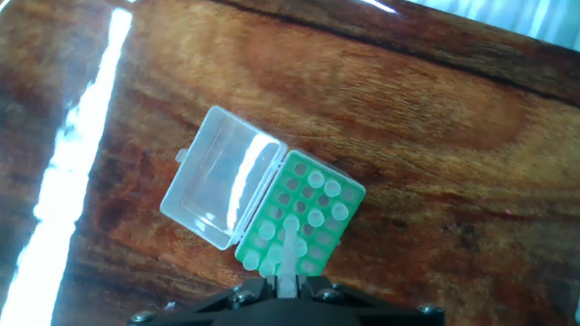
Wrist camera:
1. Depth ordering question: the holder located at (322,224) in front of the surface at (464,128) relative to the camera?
Yes.
